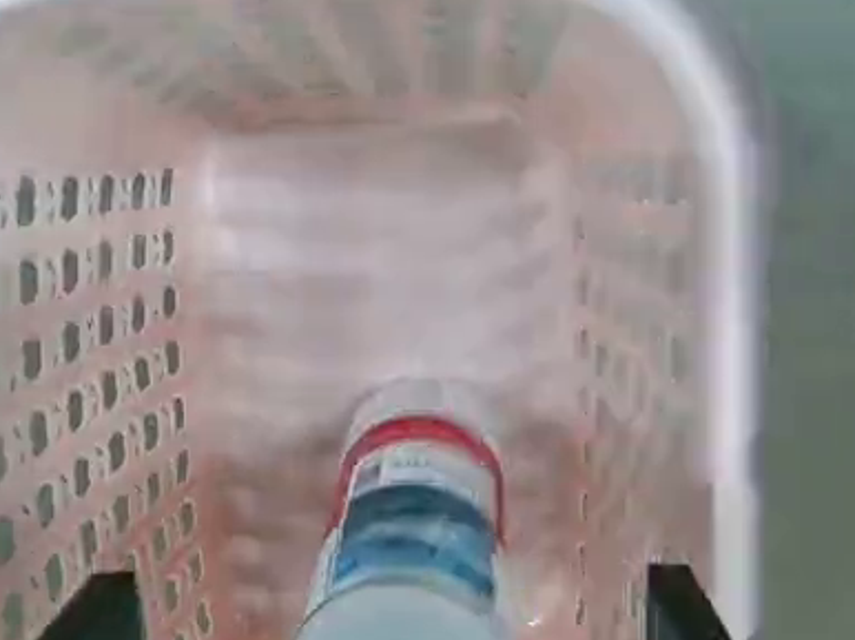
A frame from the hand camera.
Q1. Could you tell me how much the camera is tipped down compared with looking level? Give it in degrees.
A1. About 78 degrees.

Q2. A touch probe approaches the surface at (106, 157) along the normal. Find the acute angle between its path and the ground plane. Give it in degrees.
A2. About 6 degrees.

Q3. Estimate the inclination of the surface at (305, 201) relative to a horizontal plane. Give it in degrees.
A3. About 2 degrees.

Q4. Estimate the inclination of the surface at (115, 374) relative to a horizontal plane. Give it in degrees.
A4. About 82 degrees.

